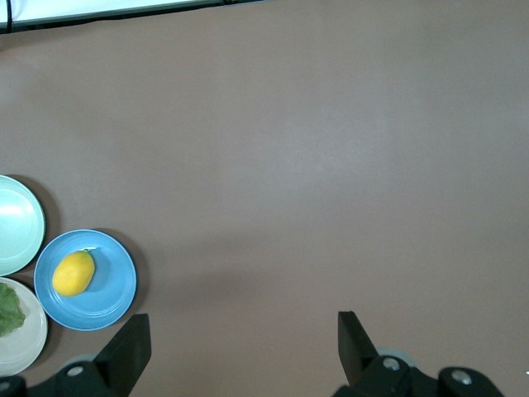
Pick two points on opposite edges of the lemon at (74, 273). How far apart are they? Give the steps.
Real span ≈ 6.6 cm
Opposite edges: (61, 260), (87, 286)
Apparent span = √((87 - 61)² + (286 - 260)²) = 37 px
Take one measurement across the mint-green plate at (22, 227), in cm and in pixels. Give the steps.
Real span ≈ 16.3 cm
Opposite edges: (22, 184), (22, 267)
Apparent span = 267 - 184 = 83 px
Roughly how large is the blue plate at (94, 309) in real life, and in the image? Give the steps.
Real span ≈ 19.8 cm
Opposite edges: (85, 229), (85, 330)
Apparent span = 330 - 229 = 101 px
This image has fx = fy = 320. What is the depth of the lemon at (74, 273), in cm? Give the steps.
Depth = focal length · real span / apparent span = 320 · 6.6 / 37 = 57.1 cm
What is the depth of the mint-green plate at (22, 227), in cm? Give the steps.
Depth = focal length · real span / apparent span = 320 · 16.3 / 83 = 62.8 cm
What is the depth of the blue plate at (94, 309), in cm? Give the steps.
Depth = focal length · real span / apparent span = 320 · 19.8 / 101 = 62.7 cm
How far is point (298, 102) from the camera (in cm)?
62.3
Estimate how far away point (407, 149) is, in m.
0.625
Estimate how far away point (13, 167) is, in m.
0.630
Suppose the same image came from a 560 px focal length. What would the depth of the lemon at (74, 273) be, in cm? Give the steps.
Depth = focal length · real span / apparent span = 560 · 6.6 / 37 = 99.9 cm
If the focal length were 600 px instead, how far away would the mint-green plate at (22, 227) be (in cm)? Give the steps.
Depth = focal length · real span / apparent span = 600 · 16.3 / 83 = 117.8 cm
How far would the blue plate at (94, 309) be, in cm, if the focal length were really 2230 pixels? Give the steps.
Depth = focal length · real span / apparent span = 2230 · 19.8 / 101 = 437.2 cm
